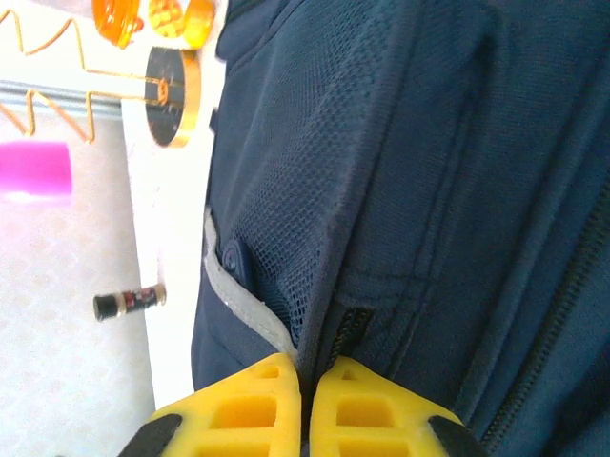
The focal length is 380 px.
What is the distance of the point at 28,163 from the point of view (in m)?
0.441

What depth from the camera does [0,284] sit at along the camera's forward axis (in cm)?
64.8

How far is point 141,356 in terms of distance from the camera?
78.9 cm

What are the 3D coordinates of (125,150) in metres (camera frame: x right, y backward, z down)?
(-0.385, -0.801, -0.174)

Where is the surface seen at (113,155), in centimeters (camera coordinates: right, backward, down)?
(-40.3, -78.7, -16.1)

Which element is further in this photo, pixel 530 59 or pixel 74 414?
pixel 74 414

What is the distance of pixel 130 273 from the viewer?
2.583 feet

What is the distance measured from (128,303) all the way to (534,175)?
2.057 ft

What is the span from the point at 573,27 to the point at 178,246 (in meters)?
0.558

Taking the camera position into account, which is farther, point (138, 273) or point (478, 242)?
point (138, 273)

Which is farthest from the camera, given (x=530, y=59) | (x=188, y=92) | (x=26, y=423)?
(x=26, y=423)

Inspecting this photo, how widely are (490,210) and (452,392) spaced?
0.054 metres

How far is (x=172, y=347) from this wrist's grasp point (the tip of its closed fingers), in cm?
61.0

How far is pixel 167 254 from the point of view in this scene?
62.0 centimetres

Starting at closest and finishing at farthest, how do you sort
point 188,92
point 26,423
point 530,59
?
1. point 530,59
2. point 188,92
3. point 26,423

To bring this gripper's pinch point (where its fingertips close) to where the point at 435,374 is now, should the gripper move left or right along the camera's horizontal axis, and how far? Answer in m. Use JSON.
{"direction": "right", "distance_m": 0.036}

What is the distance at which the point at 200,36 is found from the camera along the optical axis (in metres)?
0.446

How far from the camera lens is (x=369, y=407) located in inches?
2.78

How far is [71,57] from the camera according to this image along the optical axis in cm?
47.4

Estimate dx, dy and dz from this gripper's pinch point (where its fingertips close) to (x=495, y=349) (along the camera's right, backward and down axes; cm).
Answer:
(5.2, -1.0, -0.3)

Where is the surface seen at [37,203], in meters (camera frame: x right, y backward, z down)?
(-0.333, -0.462, -0.035)

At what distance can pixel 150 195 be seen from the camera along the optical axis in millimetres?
659

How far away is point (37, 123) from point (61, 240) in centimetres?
22.6

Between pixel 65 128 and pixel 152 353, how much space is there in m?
0.475

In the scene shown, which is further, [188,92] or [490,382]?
[188,92]

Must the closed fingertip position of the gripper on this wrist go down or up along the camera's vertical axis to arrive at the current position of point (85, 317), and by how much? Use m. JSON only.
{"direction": "down", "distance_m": 0.132}
